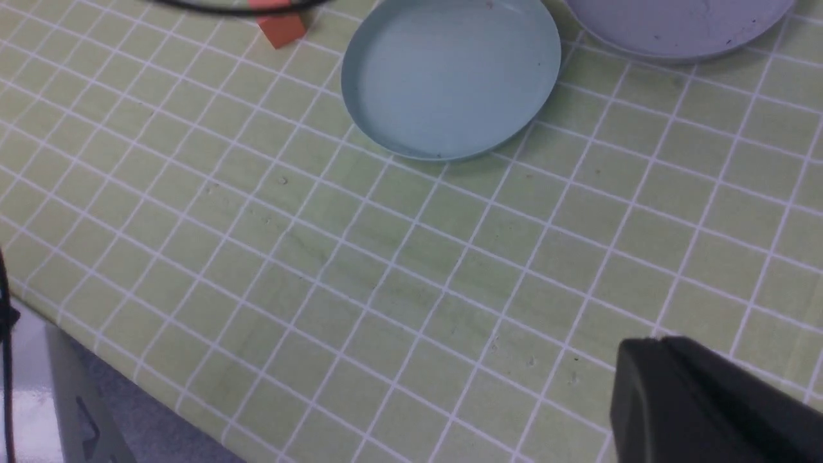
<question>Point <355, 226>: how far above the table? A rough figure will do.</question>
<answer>0 mm.</answer>
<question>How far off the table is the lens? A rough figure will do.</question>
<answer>414 mm.</answer>
